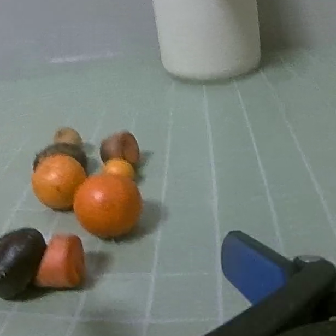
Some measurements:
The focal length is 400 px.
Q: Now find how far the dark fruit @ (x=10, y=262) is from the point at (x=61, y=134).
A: Around 16.8cm
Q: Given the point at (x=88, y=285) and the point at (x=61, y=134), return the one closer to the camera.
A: The point at (x=88, y=285)
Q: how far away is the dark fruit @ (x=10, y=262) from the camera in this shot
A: Around 20.3cm
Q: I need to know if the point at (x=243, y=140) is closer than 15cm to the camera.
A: No
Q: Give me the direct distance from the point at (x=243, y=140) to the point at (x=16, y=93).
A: Around 34.6cm
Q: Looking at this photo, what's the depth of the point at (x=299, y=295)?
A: Around 7.9cm
